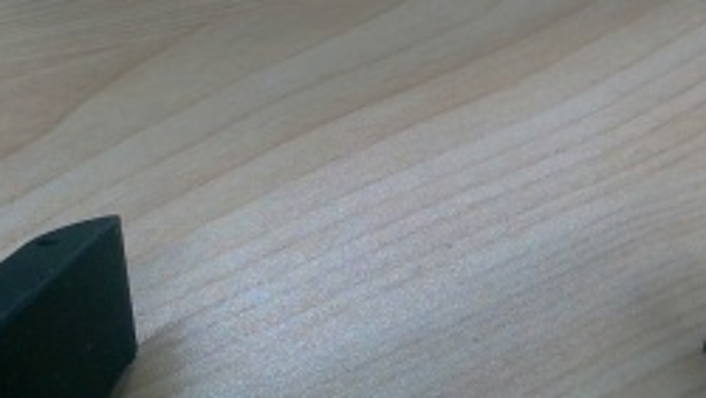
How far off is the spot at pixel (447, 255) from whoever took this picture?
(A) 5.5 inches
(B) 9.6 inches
(A) 5.5 inches
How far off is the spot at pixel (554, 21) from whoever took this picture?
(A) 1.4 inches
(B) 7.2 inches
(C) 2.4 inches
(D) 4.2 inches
(B) 7.2 inches
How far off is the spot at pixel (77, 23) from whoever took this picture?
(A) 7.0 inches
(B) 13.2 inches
(A) 7.0 inches
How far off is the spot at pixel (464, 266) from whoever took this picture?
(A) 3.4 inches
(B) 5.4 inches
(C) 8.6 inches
(B) 5.4 inches
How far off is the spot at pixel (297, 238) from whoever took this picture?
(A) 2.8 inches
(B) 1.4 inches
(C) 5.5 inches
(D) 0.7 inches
(C) 5.5 inches
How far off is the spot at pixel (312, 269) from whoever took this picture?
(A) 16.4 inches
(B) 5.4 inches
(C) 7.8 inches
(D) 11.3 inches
(B) 5.4 inches
